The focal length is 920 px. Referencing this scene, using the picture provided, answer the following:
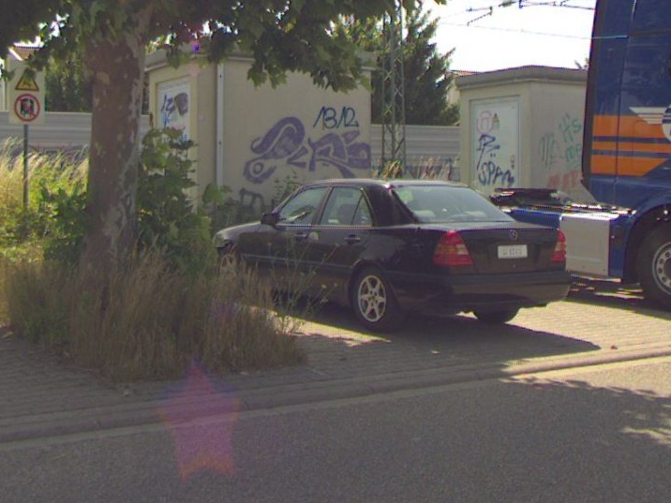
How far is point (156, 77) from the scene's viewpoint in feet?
45.5

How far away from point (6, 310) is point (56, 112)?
22.0m

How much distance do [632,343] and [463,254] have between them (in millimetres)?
1549

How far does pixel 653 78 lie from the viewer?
10876 mm

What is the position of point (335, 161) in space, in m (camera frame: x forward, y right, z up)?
(14.11, -0.04, 1.32)

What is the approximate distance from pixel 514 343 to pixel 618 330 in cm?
141

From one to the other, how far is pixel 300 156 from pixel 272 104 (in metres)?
0.88

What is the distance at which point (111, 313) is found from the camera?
271 inches

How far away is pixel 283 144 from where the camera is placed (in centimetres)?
1359

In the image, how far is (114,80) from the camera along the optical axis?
25.2 feet

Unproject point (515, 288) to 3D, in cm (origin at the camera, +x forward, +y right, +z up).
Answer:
(860, 157, -29)

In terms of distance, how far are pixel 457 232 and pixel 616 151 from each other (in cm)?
381

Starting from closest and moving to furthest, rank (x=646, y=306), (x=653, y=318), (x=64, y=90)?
(x=653, y=318), (x=646, y=306), (x=64, y=90)

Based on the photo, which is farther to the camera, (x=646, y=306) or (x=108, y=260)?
(x=646, y=306)

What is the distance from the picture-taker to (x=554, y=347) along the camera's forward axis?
7.99m

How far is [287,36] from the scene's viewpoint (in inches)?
339

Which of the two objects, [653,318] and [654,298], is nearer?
[653,318]

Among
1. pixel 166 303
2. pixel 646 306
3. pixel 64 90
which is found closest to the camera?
pixel 166 303

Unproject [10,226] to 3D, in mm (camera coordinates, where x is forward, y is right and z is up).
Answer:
(10966, -4000, 282)

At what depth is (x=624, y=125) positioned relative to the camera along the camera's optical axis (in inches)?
438

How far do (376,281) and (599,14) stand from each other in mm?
4761

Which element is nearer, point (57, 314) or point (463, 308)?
point (57, 314)

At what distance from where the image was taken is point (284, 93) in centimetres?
1352
